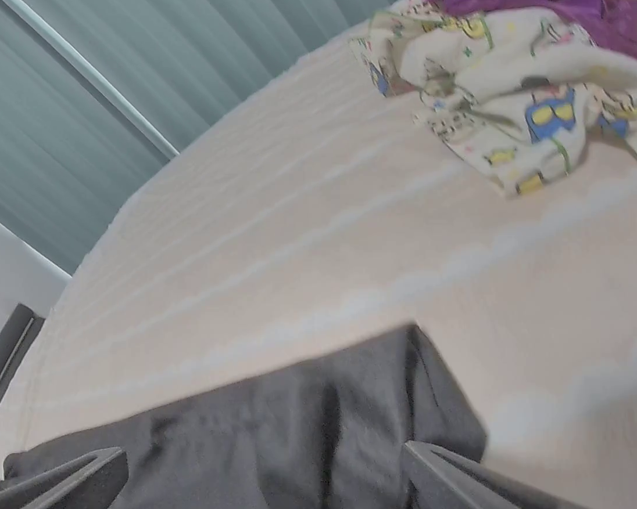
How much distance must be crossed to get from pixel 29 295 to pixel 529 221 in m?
2.816

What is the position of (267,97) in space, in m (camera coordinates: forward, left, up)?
(0.827, 0.130, 0.455)

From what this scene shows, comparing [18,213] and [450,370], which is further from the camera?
[18,213]

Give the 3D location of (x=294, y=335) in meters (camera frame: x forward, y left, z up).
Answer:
(0.177, 0.013, -0.049)

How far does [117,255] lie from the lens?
63.7 cm

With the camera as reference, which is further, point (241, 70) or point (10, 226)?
point (10, 226)

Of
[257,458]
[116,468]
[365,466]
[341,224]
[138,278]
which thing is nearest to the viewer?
[116,468]

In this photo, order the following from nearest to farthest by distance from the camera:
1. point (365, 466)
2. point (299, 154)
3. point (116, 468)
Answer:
point (116, 468) < point (365, 466) < point (299, 154)

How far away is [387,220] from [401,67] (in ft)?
0.660

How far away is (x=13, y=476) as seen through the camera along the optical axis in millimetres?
206

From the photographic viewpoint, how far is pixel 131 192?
1631 mm

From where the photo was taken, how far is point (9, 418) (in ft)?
1.353

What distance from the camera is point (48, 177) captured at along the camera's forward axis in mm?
1436

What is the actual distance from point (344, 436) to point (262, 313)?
109 mm

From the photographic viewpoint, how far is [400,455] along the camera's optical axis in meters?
0.100

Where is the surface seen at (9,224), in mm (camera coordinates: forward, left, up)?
(1571, 2331, 338)

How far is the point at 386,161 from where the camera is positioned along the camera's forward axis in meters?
0.252

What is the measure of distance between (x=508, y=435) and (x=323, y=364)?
0.088 meters

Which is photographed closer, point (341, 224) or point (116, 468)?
point (116, 468)

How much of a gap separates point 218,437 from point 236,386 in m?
0.033

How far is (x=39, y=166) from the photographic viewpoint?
4.514 feet

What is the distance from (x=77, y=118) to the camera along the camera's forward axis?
4.191 ft

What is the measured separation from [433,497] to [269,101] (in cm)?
83.9
